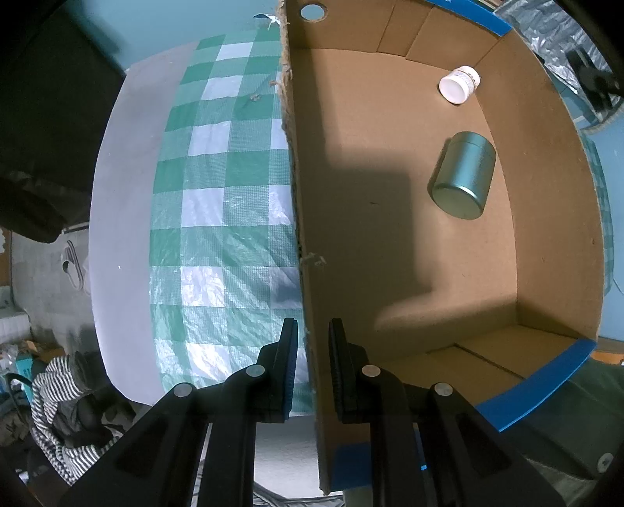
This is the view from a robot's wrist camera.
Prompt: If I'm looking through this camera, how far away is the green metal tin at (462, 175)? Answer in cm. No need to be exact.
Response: Roughly 14 centimeters

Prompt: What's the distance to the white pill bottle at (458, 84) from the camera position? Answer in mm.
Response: Roughly 146 millimeters

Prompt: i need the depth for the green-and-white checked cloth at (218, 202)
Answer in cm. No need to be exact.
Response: Roughly 16 centimeters

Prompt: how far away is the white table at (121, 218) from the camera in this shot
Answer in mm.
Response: Roughly 159 millimeters

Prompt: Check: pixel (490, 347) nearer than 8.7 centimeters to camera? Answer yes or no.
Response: No

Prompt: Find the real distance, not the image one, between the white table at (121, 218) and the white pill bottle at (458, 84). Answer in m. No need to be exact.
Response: Roughly 0.33 meters

